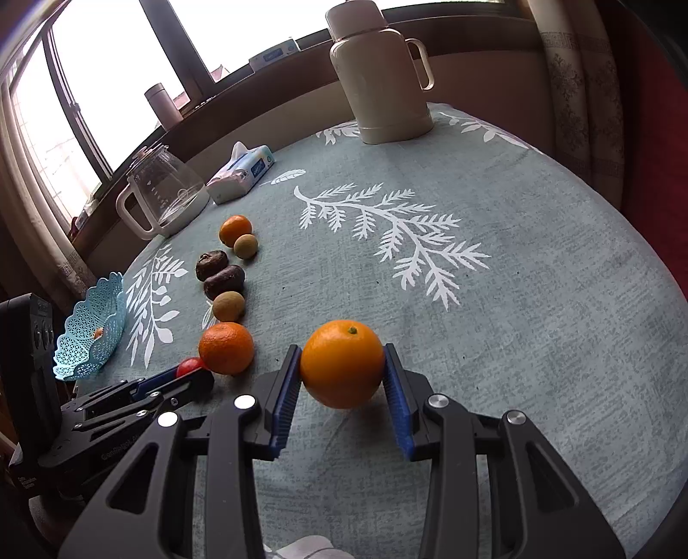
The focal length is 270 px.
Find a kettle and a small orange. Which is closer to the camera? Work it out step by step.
Kettle: at (170, 193), depth ≈ 46.7 cm
Small orange: at (342, 357), depth ≈ 9.9 cm
Compare the depths: 9.9 < 46.7
Answer: small orange
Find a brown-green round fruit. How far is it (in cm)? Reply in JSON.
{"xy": [228, 305], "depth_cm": 20.3}
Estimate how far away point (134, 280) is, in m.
0.405
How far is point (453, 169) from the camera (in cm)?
24.1
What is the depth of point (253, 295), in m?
0.226
